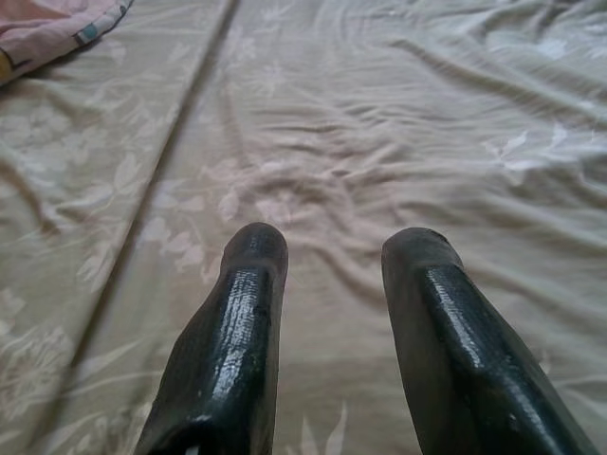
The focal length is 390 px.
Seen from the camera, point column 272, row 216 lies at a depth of 14.0 inches.
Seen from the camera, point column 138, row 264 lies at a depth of 13.1 inches.
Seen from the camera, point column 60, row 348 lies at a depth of 11.3 inches.
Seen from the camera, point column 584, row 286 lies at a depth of 11.4 inches.
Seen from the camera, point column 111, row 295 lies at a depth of 12.4 inches.
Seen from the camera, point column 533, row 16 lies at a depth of 21.7 inches.
